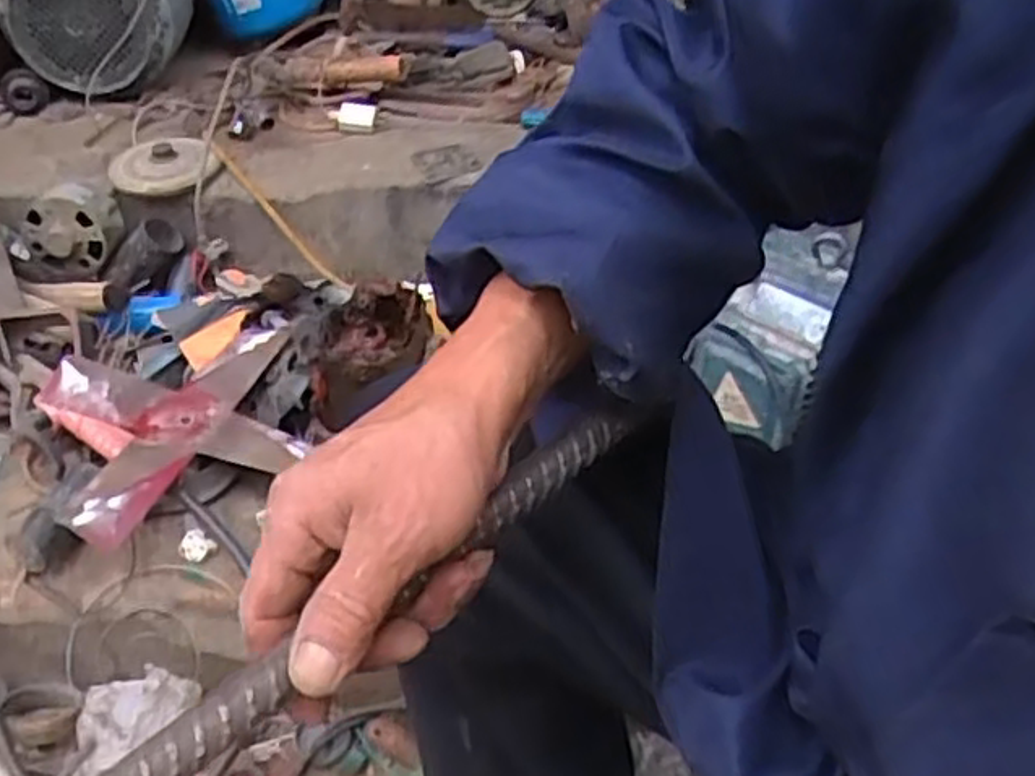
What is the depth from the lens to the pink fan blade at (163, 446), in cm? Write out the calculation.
Edge pixels: (41, 388), (278, 355)
Actual span parallel to the image plane ~ 24.4 cm
Span in the image = sqrt((278 - 41)**2 + (388 - 355)**2) = 239 px
Focal length ~ 990 px
Depth = focal length * actual span / span in the image = 990 * 24.4 / 239 = 101.1 cm
